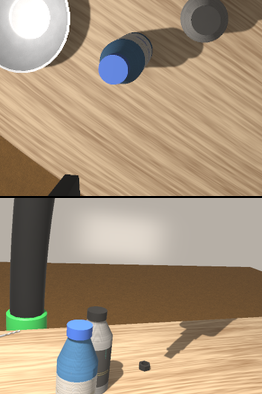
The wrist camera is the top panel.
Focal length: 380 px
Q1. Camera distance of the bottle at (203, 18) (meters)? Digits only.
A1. 0.371

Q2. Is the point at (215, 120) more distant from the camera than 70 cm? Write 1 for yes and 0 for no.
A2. 0

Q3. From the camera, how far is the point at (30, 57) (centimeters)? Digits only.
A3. 53.0

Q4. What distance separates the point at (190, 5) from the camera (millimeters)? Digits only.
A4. 399

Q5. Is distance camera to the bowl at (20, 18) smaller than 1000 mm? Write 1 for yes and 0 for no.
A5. 1

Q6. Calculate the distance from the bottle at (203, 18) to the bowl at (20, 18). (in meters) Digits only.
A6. 0.287

